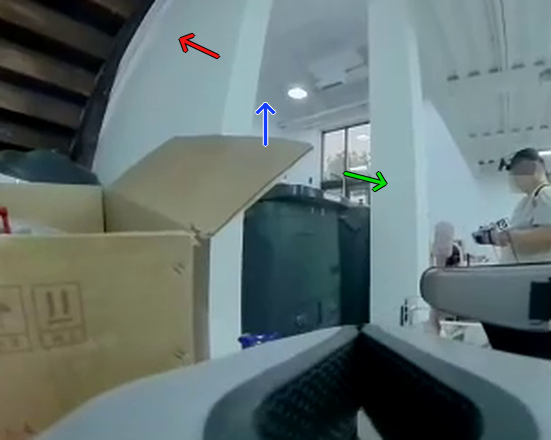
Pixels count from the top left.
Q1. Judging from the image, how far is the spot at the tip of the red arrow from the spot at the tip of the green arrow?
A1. 112 cm

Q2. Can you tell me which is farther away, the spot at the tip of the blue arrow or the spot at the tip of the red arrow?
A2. the spot at the tip of the blue arrow

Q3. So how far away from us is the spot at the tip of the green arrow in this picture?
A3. 122 cm

